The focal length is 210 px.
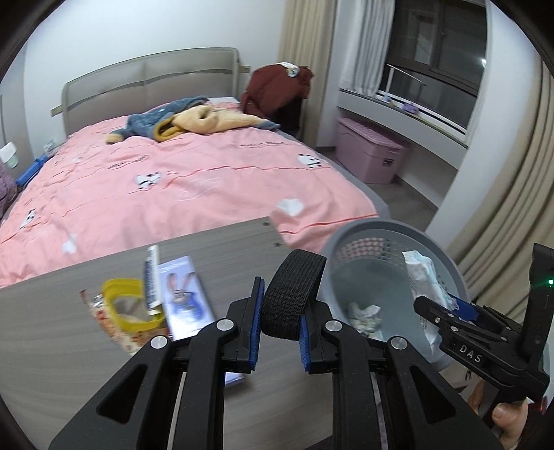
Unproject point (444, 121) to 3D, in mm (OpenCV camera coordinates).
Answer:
(1502, -1037, 1269)

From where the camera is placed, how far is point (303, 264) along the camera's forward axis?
10.9 centimetres

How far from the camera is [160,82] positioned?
4.489ft

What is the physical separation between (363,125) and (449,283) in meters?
2.030

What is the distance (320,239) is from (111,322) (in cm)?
43.3

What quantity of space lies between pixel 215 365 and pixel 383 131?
7.554ft

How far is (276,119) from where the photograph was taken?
142.1 centimetres

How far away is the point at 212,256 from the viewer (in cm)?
27.8

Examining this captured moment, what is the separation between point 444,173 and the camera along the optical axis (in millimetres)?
1445

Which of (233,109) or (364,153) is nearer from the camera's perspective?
(233,109)

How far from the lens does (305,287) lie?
0.099m

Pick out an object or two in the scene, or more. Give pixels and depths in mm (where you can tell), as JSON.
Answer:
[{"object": "black band", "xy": [294, 294]}, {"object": "yellow lid", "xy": [128, 305], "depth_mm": 204}, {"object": "purple box", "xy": [184, 297], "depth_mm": 196}, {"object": "snack wrapper", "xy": [114, 328], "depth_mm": 155}]

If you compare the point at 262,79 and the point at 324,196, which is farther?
the point at 262,79

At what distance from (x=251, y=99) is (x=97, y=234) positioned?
1.451 meters

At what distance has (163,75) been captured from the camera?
134.7 centimetres

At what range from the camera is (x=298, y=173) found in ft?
2.061

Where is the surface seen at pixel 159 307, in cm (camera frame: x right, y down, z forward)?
(-12.3, 7.4, 18.8)

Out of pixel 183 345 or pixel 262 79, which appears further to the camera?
pixel 262 79
